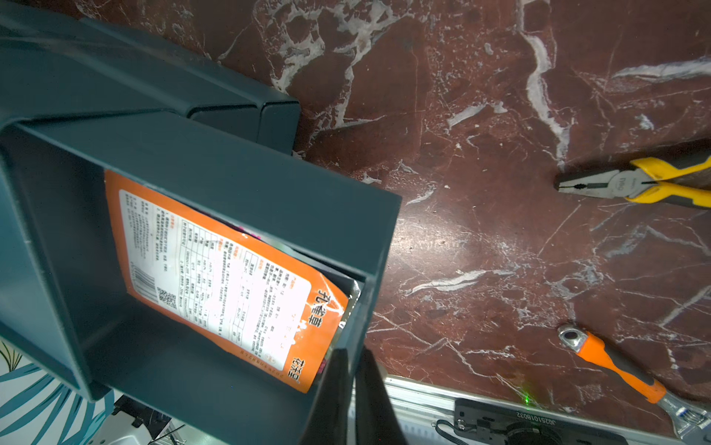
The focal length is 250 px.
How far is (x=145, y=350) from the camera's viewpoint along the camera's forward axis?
199 mm

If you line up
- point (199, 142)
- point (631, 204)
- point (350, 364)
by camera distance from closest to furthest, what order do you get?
point (350, 364) → point (199, 142) → point (631, 204)

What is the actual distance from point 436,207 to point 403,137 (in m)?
0.080

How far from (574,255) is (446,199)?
13.6 cm

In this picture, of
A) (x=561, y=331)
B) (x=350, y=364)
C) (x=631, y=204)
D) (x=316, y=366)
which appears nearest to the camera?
(x=350, y=364)

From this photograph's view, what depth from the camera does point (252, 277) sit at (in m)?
0.168

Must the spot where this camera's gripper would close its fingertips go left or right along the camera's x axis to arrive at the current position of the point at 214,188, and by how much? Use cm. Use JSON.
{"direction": "left", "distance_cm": 5.3}

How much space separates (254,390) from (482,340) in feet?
0.920

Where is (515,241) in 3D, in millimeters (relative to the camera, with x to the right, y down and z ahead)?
(176, 22, 265)

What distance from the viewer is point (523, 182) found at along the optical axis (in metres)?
0.241

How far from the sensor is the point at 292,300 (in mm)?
167

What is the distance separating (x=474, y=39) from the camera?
0.211m

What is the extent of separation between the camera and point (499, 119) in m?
0.227

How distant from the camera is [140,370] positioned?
0.190m

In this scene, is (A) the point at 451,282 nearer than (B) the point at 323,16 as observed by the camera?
No

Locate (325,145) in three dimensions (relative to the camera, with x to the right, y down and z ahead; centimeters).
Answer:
(-2.8, -7.9, 28.8)

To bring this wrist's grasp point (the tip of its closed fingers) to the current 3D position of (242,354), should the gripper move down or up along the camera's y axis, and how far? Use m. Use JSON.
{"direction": "down", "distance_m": 0.052}

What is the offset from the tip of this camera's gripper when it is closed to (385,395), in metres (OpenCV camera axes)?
(0.010, -0.004, -0.025)

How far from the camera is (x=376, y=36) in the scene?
0.232m

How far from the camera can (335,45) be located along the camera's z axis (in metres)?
0.245

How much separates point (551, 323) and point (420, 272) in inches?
6.13

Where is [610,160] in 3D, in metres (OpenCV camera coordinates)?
(0.226, -0.047, 0.215)

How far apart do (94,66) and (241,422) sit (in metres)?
0.240

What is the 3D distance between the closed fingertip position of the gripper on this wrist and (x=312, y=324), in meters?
0.081

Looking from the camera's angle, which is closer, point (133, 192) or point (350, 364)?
point (350, 364)

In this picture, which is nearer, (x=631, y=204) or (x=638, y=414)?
(x=631, y=204)

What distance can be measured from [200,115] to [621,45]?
0.998 ft
